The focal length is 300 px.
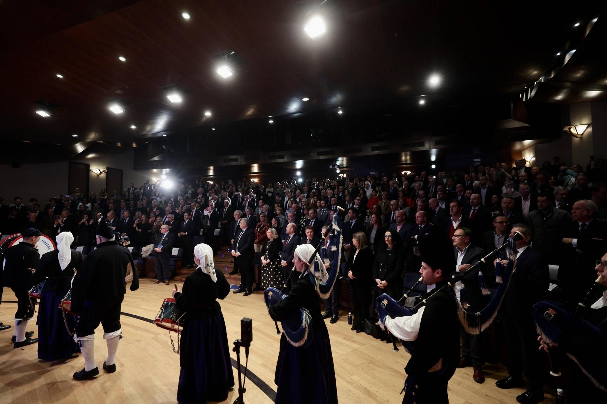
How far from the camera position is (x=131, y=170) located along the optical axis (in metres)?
17.0

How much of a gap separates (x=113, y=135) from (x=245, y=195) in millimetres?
7153

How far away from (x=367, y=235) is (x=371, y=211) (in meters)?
0.54

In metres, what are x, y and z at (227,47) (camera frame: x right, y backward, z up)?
(-1.51, -6.01, 3.07)

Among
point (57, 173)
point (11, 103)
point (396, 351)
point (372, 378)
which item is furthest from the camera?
point (57, 173)

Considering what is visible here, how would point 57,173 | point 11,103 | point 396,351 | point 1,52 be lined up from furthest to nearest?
point 57,173 > point 11,103 > point 1,52 > point 396,351

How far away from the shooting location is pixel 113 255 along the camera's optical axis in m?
3.32

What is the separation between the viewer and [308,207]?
26.9 ft

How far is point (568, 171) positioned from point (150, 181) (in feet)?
59.1

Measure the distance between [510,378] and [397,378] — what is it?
1.12 metres

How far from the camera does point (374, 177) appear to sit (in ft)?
35.2

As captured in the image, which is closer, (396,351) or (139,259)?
(396,351)

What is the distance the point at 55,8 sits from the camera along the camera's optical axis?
4.04 meters

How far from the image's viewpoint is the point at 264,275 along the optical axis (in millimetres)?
6750

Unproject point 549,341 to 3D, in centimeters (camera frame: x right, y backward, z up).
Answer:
(158, -194, -89)

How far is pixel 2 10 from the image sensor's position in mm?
4055

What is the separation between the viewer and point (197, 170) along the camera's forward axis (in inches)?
634

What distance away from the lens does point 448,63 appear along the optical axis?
6.91 m

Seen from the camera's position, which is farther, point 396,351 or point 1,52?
point 1,52

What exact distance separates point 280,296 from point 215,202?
845 centimetres

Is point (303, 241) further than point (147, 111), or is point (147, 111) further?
point (147, 111)

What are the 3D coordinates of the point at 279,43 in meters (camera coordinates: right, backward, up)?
(-0.47, -5.90, 3.09)

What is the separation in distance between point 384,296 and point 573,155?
35.7 feet
